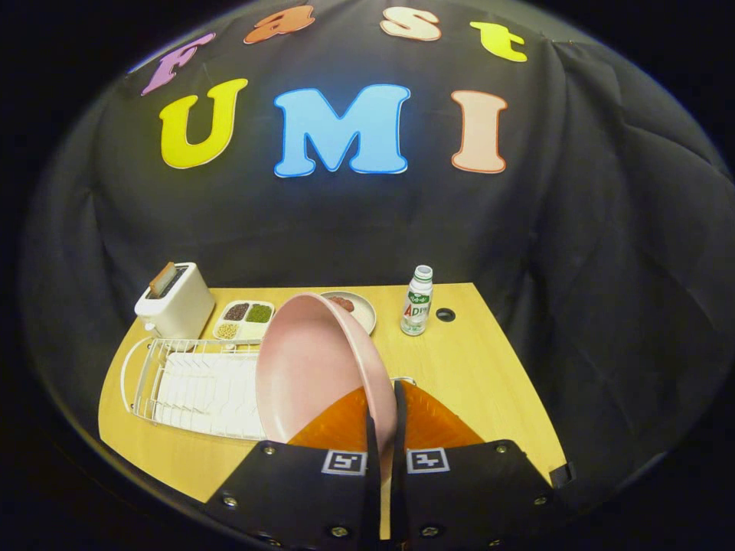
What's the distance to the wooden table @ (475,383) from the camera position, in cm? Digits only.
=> 44.2
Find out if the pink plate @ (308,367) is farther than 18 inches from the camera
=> no
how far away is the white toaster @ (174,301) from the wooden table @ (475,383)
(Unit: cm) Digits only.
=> 69.0
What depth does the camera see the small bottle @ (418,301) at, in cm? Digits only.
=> 49.9
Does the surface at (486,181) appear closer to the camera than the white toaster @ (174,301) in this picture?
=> no
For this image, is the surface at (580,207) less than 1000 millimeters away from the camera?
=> yes
